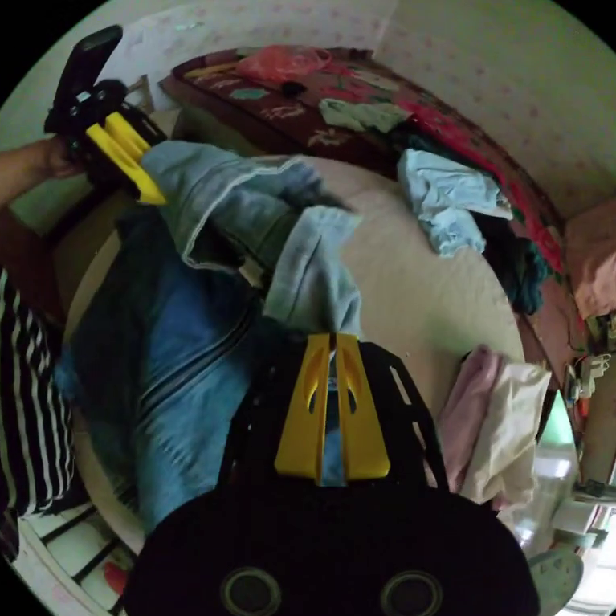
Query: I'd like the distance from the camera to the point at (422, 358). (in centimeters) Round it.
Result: 38 cm
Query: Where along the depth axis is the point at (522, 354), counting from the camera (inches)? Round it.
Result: 16 in
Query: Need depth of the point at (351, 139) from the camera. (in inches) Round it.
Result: 27 in
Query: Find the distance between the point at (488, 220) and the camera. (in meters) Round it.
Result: 0.55 m
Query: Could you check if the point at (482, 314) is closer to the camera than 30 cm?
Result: no
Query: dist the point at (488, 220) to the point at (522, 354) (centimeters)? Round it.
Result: 43 cm
